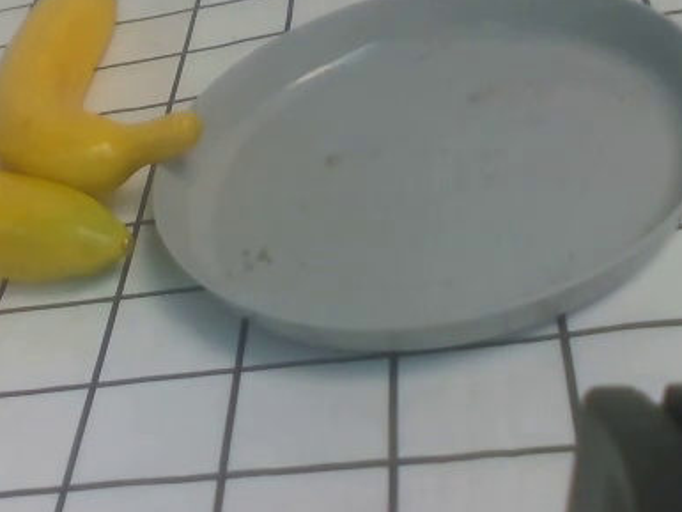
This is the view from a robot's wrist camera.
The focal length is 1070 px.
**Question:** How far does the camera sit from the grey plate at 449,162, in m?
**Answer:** 0.38m

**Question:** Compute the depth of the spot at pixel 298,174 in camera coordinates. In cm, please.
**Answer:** 40cm

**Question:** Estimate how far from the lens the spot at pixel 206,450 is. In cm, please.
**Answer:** 31cm

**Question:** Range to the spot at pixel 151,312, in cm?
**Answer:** 36cm

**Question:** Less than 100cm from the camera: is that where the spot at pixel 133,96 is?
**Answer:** yes

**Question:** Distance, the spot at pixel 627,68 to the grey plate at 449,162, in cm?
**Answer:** 7cm

